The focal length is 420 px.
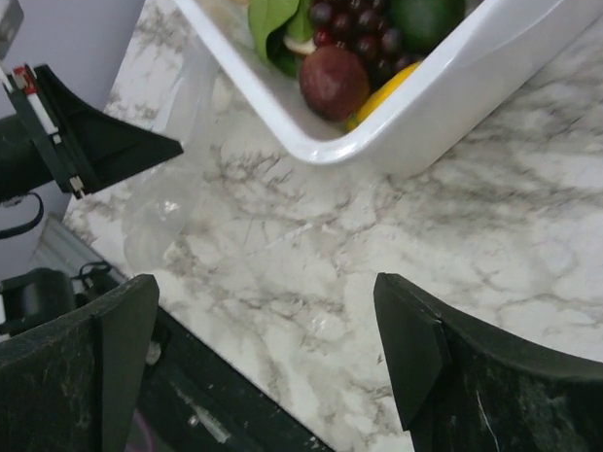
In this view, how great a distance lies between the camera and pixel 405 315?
0.12 metres

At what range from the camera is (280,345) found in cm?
42.0

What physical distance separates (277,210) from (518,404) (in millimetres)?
395

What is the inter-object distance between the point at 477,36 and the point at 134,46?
604 millimetres

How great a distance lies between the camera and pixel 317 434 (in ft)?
1.25

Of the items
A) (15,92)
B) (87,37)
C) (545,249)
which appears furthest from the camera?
(87,37)

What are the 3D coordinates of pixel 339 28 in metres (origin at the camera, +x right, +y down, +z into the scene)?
(0.032, -0.165, 0.353)

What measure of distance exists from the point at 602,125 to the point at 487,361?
31.2cm

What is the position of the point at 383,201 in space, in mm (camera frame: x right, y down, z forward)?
(74, -22, 388)

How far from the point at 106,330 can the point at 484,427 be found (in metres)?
0.09

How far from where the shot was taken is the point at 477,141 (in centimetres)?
35.3

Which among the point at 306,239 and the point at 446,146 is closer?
the point at 446,146

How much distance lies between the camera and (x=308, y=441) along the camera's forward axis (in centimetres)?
38.5

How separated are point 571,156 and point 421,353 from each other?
280 millimetres

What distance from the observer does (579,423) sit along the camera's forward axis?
5.4cm

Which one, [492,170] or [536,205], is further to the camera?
[492,170]

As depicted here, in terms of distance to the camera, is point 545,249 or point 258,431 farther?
point 258,431

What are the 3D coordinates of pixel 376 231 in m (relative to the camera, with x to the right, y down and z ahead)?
(0.068, 0.005, 0.386)

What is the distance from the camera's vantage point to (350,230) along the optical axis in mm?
401

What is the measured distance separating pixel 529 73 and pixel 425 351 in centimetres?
29.1

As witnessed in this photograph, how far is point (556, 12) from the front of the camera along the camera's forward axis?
258mm

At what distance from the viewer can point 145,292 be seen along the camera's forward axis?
0.13 m

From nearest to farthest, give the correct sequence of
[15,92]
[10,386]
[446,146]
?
[10,386]
[15,92]
[446,146]
